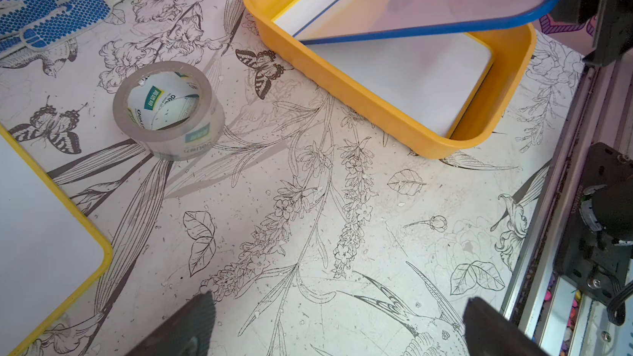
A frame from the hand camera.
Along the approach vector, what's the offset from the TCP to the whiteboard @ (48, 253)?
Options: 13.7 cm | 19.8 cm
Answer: 13.7 cm
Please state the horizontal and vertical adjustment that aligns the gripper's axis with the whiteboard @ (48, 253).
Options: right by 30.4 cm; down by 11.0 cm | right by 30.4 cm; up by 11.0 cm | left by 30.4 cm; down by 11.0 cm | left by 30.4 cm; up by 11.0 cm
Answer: left by 30.4 cm; down by 11.0 cm
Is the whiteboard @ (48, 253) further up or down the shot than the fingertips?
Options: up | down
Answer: up
